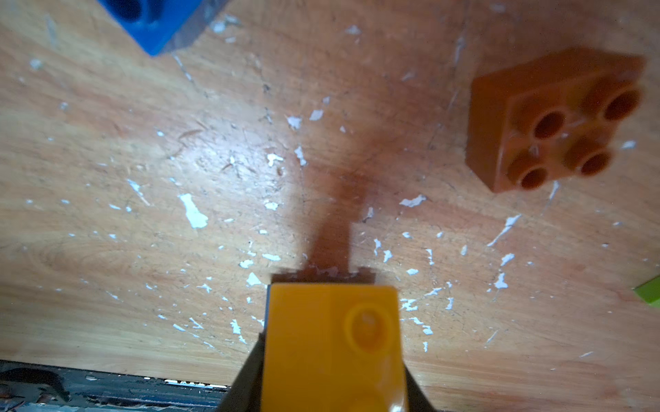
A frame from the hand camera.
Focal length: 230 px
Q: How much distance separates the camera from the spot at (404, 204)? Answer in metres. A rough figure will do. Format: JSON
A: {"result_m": 0.11}
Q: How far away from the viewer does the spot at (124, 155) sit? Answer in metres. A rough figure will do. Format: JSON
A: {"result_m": 0.09}
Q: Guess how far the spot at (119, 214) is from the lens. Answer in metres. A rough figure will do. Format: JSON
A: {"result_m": 0.11}
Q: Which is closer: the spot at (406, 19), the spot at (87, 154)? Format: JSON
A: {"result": "spot at (406, 19)"}
